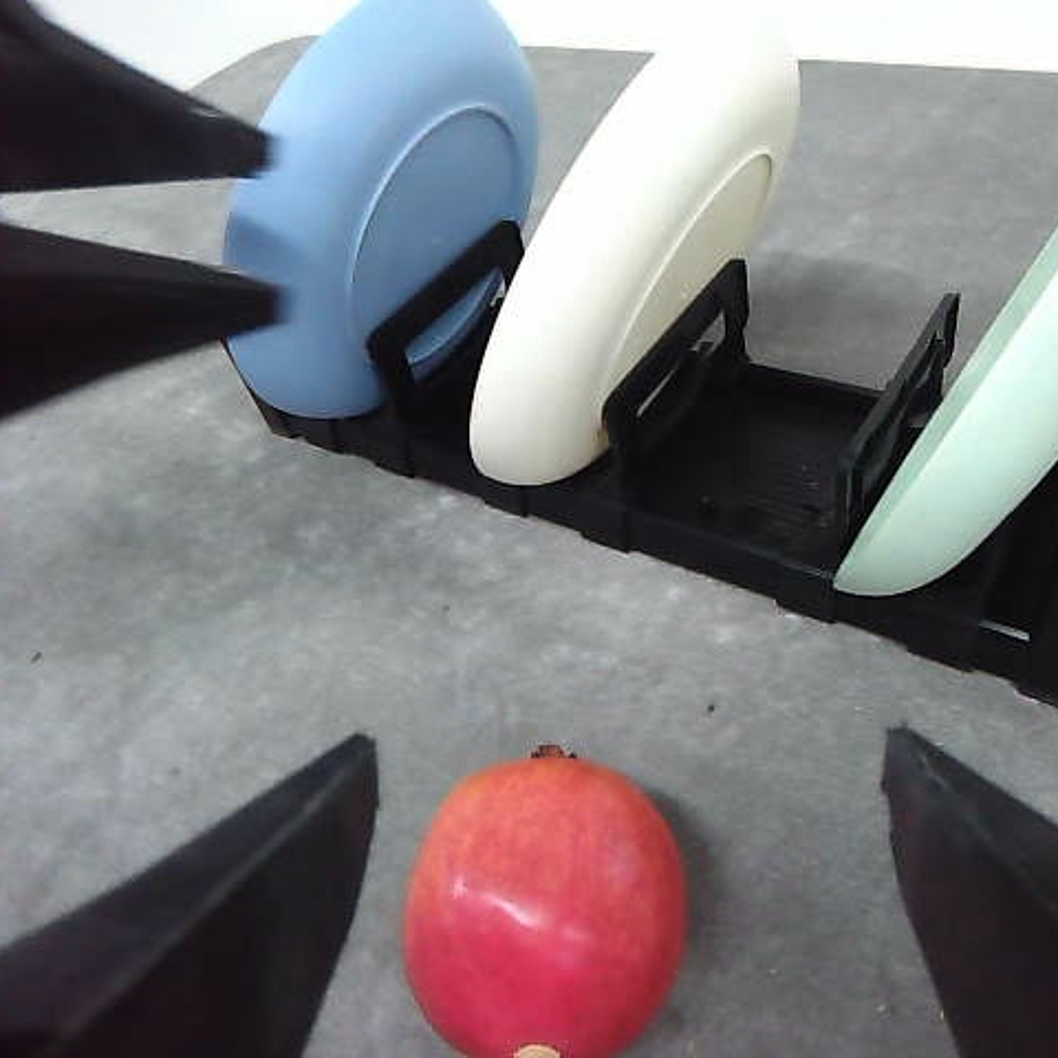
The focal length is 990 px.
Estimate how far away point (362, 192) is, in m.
0.366
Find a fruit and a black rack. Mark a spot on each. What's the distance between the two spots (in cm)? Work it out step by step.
Fruit: pixel (547, 891), depth ≈ 24.7 cm
Black rack: pixel (743, 472), depth ≈ 42.8 cm
Gap in the image plane ≈ 13.3 cm
Depth gap = 42.8 - 24.7 = 18.1 cm
Total distance = √(gap in the image plane² + depth gap²) = √(13.3² + 18.1²) = 22.5 cm
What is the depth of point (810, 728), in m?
0.343
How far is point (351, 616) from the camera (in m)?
0.417
